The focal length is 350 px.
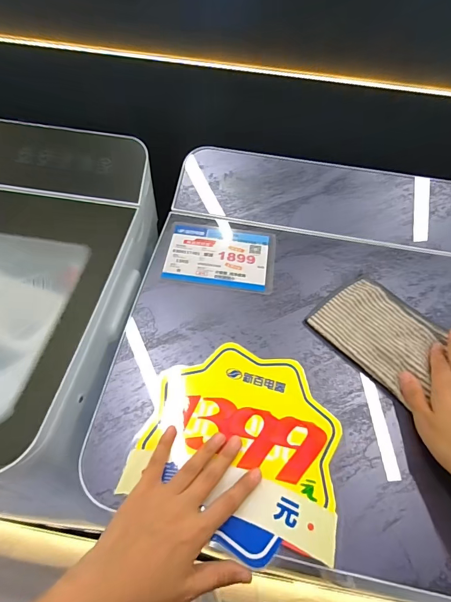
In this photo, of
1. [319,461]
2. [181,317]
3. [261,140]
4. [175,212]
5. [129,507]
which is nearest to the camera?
[129,507]

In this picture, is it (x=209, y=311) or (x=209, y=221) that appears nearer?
(x=209, y=311)

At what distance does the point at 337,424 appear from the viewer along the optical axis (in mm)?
372

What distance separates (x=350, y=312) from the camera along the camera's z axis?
0.444m

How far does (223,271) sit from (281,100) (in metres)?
0.440

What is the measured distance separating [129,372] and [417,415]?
309 millimetres

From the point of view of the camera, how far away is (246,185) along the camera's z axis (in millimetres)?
560

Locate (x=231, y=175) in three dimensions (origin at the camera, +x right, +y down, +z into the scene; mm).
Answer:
(9, -200, 565)

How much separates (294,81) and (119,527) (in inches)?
29.78

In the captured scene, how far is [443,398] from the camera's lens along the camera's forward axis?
1.163ft

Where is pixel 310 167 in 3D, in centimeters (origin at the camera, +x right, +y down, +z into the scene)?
(13.3, -20.9, 55.5)

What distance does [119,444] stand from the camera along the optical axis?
1.167 feet

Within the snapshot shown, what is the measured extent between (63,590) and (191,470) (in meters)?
0.126

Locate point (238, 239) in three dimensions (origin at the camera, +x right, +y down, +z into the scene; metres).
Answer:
(0.018, -0.089, 0.515)

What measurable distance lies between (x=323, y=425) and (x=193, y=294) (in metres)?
0.220

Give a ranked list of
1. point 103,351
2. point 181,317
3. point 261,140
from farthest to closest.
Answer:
point 261,140, point 103,351, point 181,317

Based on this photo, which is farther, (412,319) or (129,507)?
(412,319)

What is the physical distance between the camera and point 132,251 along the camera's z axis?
0.548 metres

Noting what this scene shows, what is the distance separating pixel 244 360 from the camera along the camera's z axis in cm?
40.6

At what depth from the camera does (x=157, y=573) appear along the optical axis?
10.71 inches

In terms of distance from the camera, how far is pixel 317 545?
0.309 m

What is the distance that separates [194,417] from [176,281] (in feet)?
0.593
